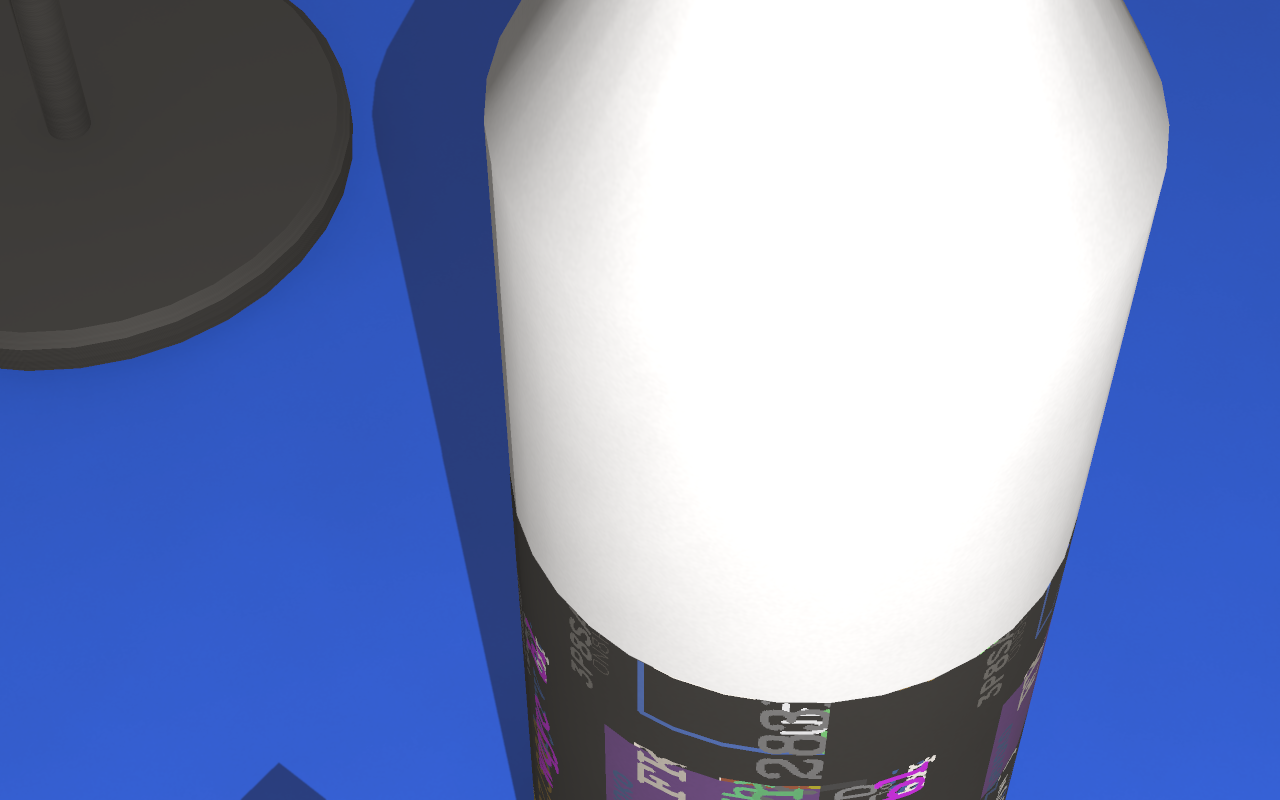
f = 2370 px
How far is point (435, 382) from me, looking through this camera?
Answer:
57.3 centimetres
How far from the camera would you say point (322, 42) is?
Answer:
62.6 centimetres
Based on this photo, what's the distance between point (435, 382) and point (815, 785)?
Answer:
23.4 centimetres
What's the depth to point (518, 205)?
Answer:
29.3 centimetres
Need depth of point (202, 270) from the camera.
Answer:
57.6 centimetres
Give the depth of point (192, 261) relative to the camera.
Answer:
57.8 centimetres
